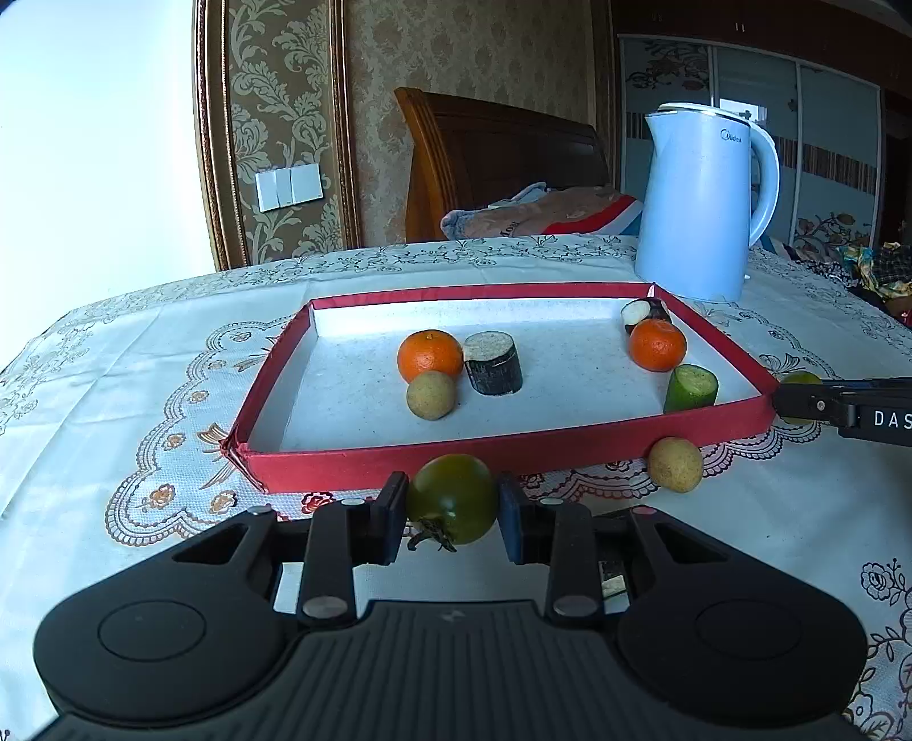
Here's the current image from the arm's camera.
Is the width of the small tan fruit at (432, 392) greater than 4 cm? Yes or no? no
Is the green tomato at (454, 492) a place that the cucumber stub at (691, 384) reaches by moving closer to the camera or farther from the camera? closer
Does the cucumber stub need to be pushed right or left to be horizontally centred in the photo? left
Compared with 6 cm, is the dark cut cylinder narrower? Yes or no? yes
to bring the small tan fruit at (432, 392) to the green tomato at (454, 492), closer to camera or farther from camera? closer
is the dark cut cylinder down or up from the green tomato at (454, 492) in the photo? one word answer up
